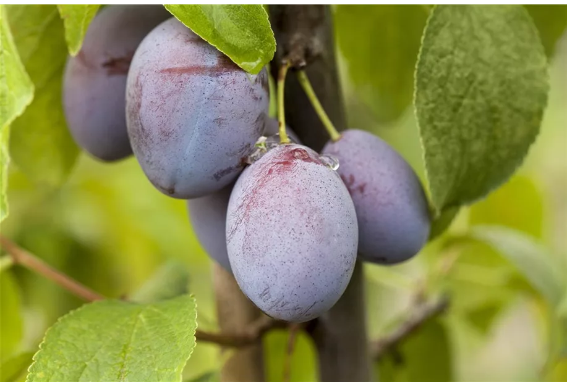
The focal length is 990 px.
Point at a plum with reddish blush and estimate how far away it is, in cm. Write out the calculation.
Position in the image: (191, 112)
Opposite edges: (172, 18), (209, 193)
Span in the image = √((209 − 172)² + (193 − 18)²) = 179 px
Real span ≈ 4.8 cm
Depth = focal length × real span ÷ span in the image = 990 × 4.8 ÷ 179 = 26.5 cm
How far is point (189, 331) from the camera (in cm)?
27.1
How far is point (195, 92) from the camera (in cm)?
26.2
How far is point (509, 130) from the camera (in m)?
0.31
